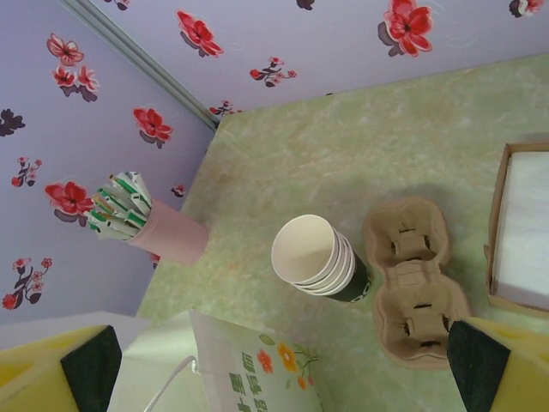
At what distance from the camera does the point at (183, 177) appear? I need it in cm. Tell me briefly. Approximately 95.9 centimeters.
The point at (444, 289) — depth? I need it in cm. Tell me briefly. Maybe 39.1 centimeters.
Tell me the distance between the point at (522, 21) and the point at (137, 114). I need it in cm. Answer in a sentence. It comes to 80.0 centimeters.
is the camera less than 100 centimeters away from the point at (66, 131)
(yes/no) yes
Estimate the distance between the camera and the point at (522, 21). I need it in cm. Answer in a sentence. It's 47.8 centimeters away.
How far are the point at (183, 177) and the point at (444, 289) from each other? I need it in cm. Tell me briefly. Close to 75.8 centimeters.
